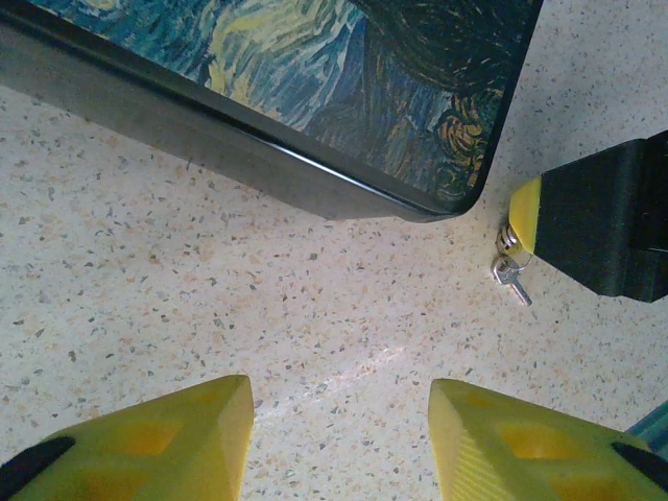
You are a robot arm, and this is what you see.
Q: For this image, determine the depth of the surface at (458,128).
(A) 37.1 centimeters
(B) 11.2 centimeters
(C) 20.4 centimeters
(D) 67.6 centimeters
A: (B) 11.2 centimeters
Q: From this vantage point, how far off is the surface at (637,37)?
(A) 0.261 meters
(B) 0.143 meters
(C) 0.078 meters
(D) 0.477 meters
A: (A) 0.261 meters
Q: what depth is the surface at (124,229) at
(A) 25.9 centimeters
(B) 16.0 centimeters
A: (B) 16.0 centimeters
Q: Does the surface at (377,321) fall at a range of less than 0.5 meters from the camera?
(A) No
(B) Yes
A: (B) Yes
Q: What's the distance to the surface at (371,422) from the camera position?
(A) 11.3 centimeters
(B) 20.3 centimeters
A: (B) 20.3 centimeters
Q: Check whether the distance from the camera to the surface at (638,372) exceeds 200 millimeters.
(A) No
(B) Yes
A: (B) Yes
